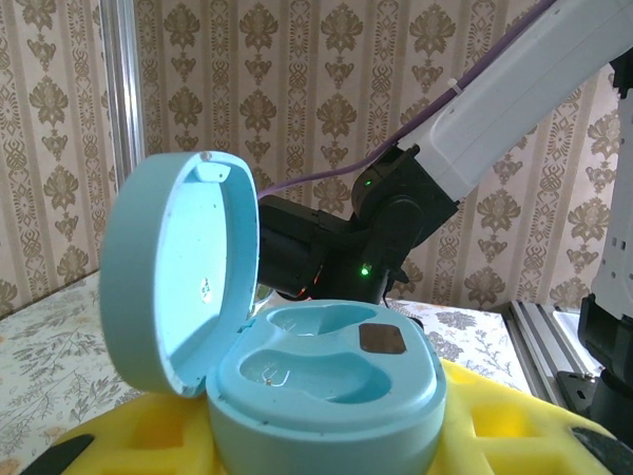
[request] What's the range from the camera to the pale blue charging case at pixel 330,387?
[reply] Somewhere near 0.069 m.
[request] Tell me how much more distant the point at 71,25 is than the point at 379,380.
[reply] Roughly 0.585 m farther from the camera.
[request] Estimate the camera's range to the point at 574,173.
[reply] Its depth is about 0.629 m.
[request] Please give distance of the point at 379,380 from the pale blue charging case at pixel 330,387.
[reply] I'd say 0.008 m.
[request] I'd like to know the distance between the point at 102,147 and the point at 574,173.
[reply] It's about 0.804 m.
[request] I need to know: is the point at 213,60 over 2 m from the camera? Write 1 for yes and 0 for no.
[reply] 0
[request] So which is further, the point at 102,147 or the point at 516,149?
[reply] Farther: the point at 102,147
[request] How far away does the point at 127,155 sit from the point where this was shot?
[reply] It's 0.779 m away.
